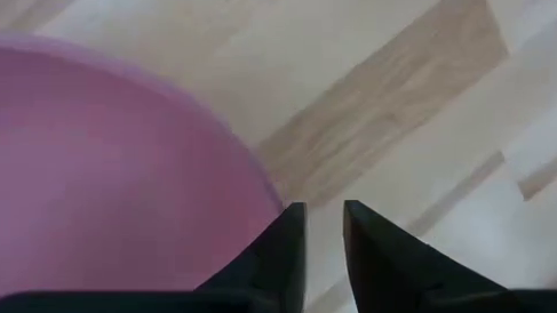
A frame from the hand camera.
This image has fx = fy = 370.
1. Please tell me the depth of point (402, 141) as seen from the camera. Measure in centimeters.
About 18.5 centimeters from the camera.
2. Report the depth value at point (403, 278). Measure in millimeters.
Maybe 63 millimeters.
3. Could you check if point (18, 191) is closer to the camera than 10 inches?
Yes
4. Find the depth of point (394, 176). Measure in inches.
I'd say 7.5 inches.
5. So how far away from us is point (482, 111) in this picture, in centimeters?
19.1 centimeters, roughly.
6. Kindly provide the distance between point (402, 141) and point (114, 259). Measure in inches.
That's roughly 5.7 inches.
